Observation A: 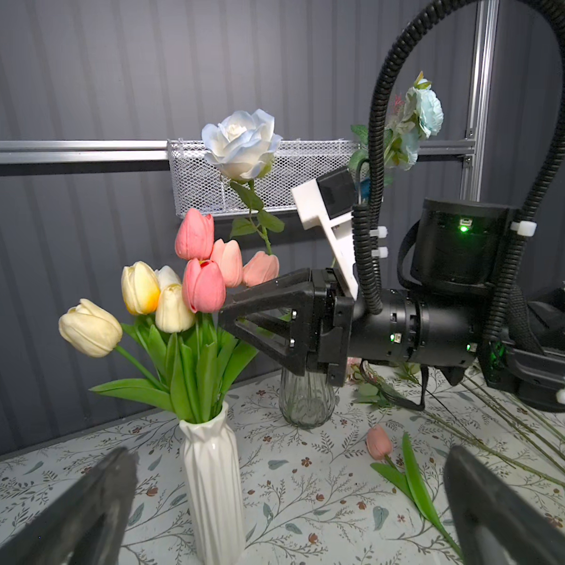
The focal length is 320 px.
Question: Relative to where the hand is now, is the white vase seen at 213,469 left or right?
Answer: left

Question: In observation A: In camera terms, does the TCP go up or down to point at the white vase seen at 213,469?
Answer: down

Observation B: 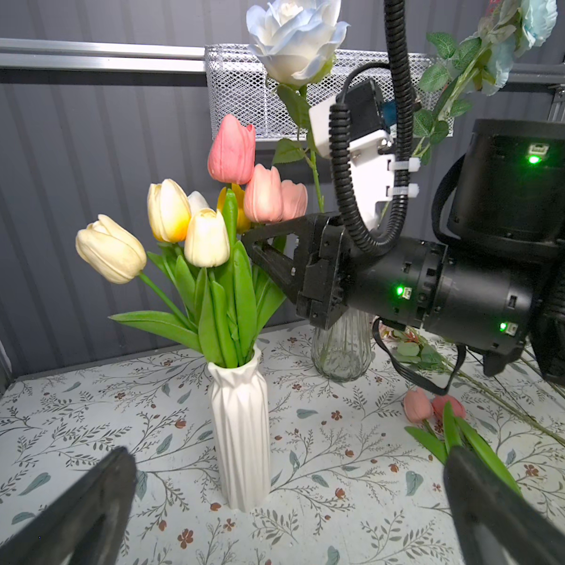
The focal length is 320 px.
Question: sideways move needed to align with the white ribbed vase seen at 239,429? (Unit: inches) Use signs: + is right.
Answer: -1.8

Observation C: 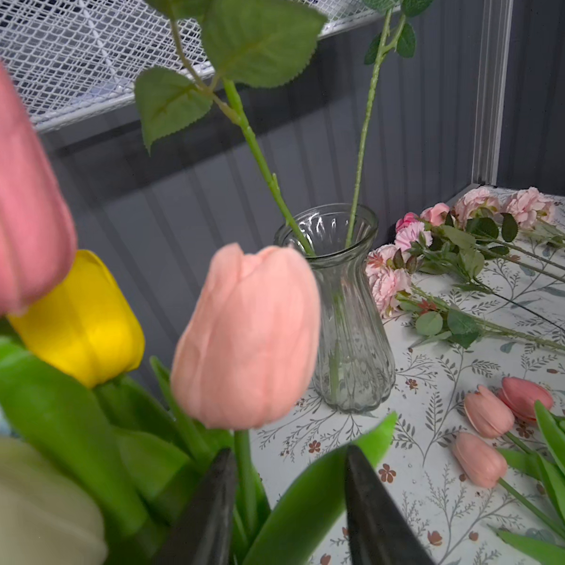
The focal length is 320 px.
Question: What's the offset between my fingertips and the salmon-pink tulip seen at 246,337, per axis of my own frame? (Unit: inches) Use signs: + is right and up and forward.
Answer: (-0.3, 1.8, -0.2)

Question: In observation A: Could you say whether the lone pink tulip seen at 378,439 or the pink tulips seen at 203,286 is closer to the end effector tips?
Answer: pink tulips

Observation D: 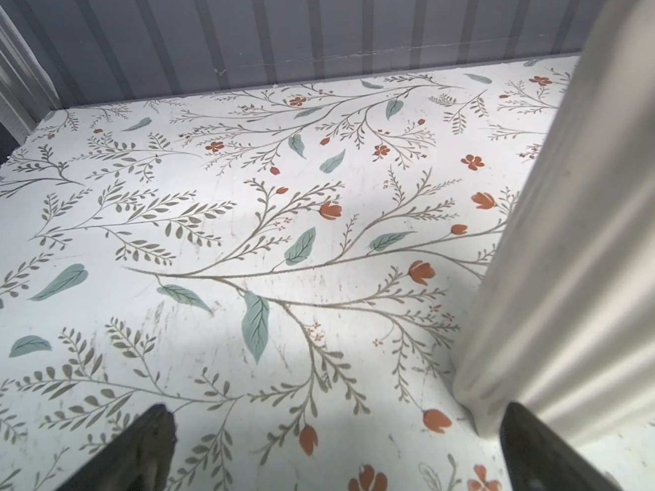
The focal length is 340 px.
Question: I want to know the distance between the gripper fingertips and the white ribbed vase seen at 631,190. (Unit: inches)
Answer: 3.3

